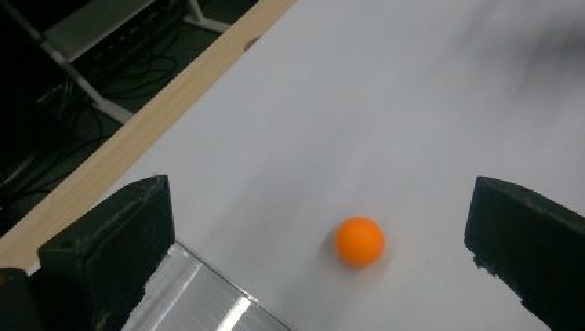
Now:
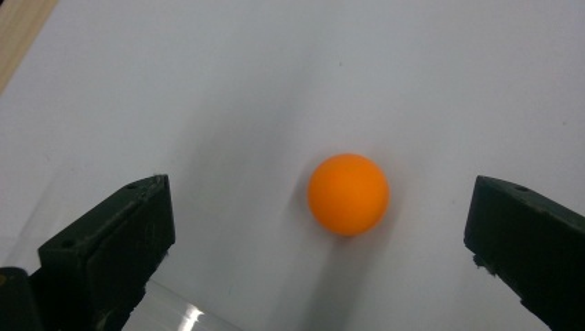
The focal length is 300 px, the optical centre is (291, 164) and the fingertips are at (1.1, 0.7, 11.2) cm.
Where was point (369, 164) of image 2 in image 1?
[372, 222]
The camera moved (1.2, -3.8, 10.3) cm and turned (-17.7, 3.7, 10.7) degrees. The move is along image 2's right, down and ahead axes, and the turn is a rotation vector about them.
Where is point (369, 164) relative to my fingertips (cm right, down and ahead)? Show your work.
Match in image 1: (372, 222)
Lens distortion: small
With the camera's turn undone = (372, 222) rotated by (17.7, -3.7, -10.7) degrees = (352, 115)
Disparity in y = 115 - 164 = -49 px
Pixels from centre = 115 - 164 = -49 px
Depth = (focal length * move down - pixels from centre * move ahead) / disparity = (300 * (-3.8) - (-49) * 10.3) / (-49) = (-1140 - (-504.7)) / (-49) = -635.3 / (-49) = 13.0 cm
Right of the camera = (x - centre x) * depth / focal length = (369 - 291) * 13.0 / 300 = 3.4 cm
Down from the camera = (y - centre y) * depth / focal length = (164 - 164) * 13.0 / 300 = 0.0 cm
From the fingertips = (right, down, depth) - fingertips = (3.4, 0.0, 13.0) - (1.1, 0.7, 11.2) = (2.3, -0.7, 1.8) cm
Between the fingers? no
